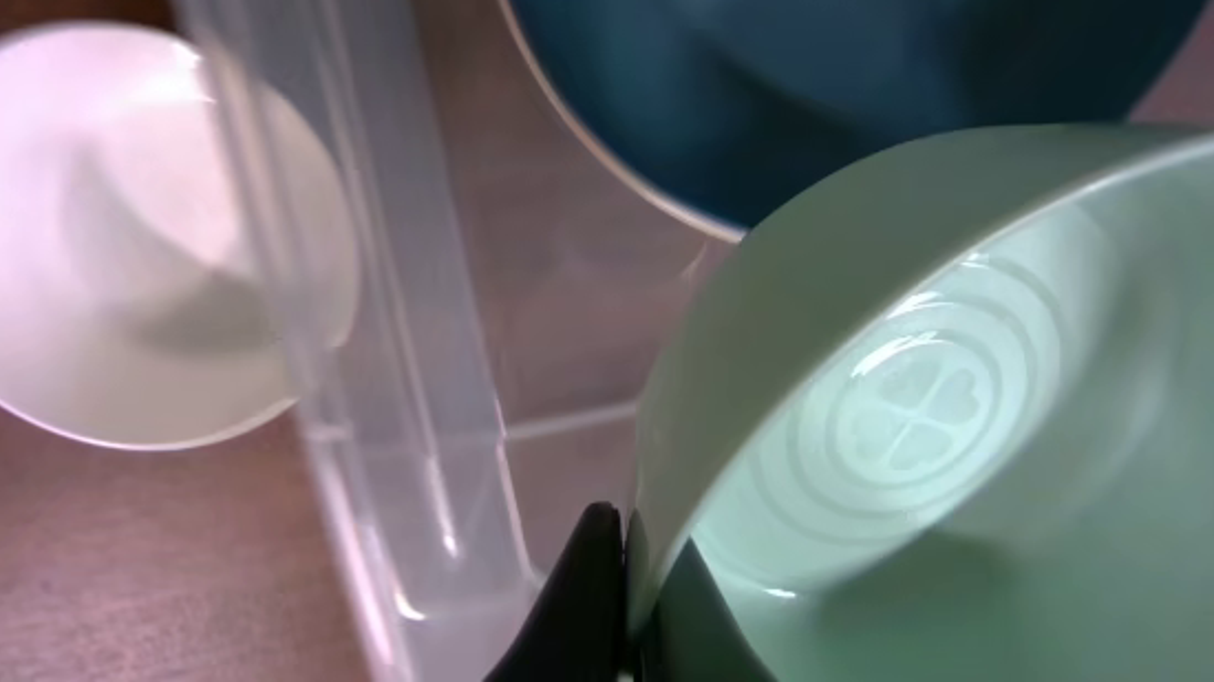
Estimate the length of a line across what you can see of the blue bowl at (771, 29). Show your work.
Actual size: about 17.8 cm
Edge pixels: (530, 62), (1166, 62)
Apparent size = 1166 - 530 = 636 px
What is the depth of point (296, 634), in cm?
27.9
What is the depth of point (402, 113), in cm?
24.5
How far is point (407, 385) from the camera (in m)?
0.265
